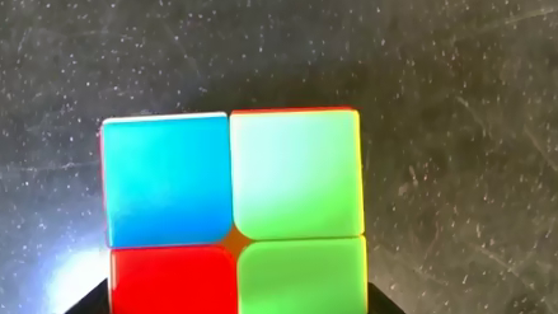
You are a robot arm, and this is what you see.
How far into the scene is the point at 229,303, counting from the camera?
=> 0.078m
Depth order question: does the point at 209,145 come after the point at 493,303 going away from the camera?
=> no
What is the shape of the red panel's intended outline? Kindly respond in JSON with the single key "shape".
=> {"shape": "square"}
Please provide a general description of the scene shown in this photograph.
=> A puzzle cube with a two-by-two face sits over a dark, speckled surface. Its visible face has one blue square, one red square and two green squares. A bright patch of reflected light appears at the lower left, and dark tips are partly visible at the bottom on either side of the cube.
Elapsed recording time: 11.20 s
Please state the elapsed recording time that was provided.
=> The elapsed recording time is 11.20 s.
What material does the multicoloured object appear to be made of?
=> It appears to be made of glossy plastic.
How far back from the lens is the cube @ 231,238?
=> 0.079m
